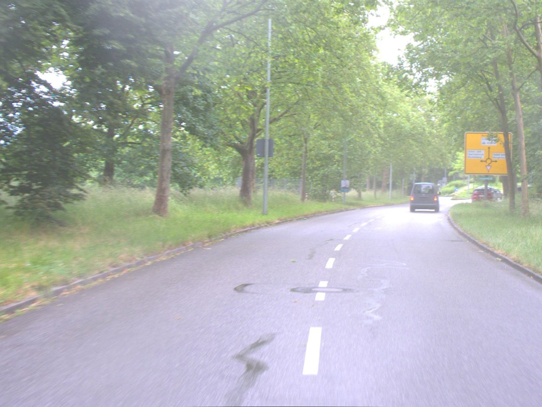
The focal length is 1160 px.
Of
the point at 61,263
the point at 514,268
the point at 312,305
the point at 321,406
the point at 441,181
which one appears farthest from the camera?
the point at 441,181

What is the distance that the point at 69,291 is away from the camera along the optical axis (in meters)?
15.7

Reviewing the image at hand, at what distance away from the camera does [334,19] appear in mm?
35594

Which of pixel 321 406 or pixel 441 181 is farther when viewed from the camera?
pixel 441 181

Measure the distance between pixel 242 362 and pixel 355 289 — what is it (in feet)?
23.6

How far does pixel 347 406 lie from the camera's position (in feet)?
25.5

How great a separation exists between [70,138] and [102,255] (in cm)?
1021

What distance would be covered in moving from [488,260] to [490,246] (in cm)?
580

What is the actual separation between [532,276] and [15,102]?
14.3 metres

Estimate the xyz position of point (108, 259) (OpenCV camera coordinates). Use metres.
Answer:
(-2.62, 0.90, 18.76)

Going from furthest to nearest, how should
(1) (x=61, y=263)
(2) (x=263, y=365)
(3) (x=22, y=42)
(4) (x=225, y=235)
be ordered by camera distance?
1. (4) (x=225, y=235)
2. (3) (x=22, y=42)
3. (1) (x=61, y=263)
4. (2) (x=263, y=365)

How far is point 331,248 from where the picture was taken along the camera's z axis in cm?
2550

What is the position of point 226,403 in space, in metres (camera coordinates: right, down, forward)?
(-0.30, 1.34, 7.81)

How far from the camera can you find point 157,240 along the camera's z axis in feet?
76.0

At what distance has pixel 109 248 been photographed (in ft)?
67.3

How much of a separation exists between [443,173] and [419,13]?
100ft

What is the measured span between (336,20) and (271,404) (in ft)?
92.5

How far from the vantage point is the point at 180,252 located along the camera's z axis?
2399 centimetres

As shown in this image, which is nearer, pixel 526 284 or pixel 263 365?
pixel 263 365

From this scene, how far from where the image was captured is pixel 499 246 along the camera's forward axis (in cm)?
2820

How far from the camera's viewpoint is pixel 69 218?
27.6 metres

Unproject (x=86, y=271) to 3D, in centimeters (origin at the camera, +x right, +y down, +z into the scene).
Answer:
(-277, 102, 1744)

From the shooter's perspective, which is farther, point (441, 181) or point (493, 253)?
point (441, 181)
